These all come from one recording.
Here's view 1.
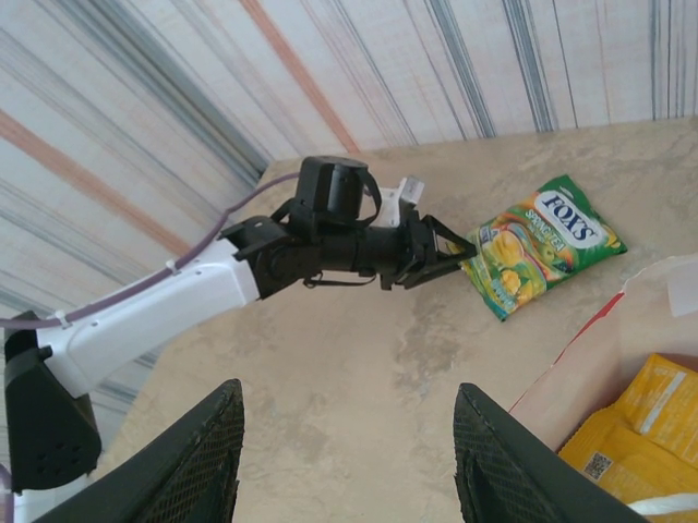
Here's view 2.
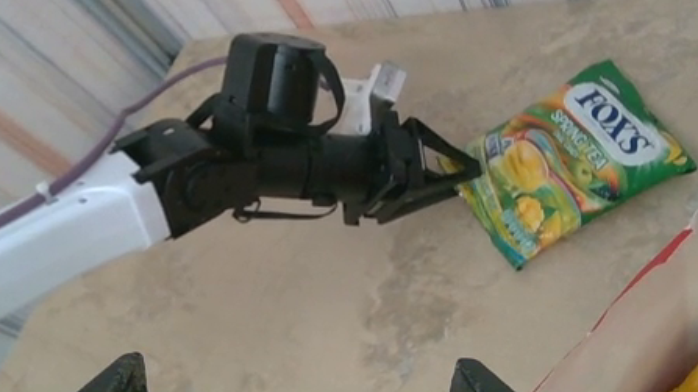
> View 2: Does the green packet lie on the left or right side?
Right.
